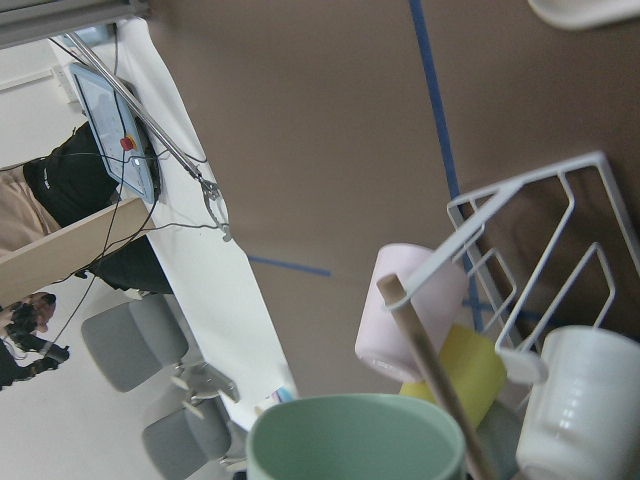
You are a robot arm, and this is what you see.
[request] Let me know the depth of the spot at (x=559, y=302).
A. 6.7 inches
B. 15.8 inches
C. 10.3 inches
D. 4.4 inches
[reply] B
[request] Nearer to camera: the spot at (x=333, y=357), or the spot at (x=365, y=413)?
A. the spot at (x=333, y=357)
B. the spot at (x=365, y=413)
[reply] B
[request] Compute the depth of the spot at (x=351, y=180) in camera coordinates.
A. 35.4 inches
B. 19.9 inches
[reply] B
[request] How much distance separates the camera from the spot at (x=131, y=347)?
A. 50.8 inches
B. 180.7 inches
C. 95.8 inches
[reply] C
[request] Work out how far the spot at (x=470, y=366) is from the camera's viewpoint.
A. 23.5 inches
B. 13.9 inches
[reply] B
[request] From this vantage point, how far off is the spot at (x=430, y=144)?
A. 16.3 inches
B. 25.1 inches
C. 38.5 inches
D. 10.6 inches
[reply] A
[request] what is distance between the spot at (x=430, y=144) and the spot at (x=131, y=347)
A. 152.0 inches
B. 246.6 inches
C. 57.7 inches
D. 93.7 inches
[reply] D
